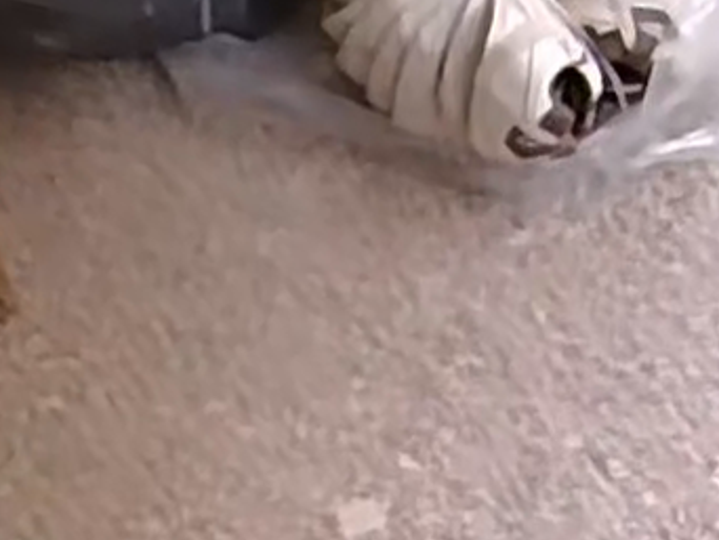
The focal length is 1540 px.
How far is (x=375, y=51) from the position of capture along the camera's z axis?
1242mm

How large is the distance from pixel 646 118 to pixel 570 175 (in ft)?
0.25

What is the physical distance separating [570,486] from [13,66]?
67.3cm

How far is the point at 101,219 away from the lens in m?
1.29

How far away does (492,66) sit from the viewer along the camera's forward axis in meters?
1.16

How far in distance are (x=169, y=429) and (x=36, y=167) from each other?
33.3 centimetres

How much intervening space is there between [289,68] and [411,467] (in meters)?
0.45

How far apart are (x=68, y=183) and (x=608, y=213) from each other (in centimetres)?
45.9

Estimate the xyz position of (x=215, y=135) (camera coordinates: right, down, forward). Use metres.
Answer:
(-0.123, -0.116, 1.339)

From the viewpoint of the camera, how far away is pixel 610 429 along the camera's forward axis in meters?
1.06

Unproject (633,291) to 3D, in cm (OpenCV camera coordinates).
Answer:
(20.6, 1.6, 114.3)

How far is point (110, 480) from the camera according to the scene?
1107 mm

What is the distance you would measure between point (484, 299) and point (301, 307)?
0.14m

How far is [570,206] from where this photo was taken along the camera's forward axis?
120.8 cm

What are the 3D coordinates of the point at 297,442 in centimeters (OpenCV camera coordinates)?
(-4.4, 12.3, 110.0)

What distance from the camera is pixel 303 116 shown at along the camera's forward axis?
4.383ft

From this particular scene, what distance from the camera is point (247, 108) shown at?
135.4 centimetres

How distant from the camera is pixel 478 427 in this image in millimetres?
1079
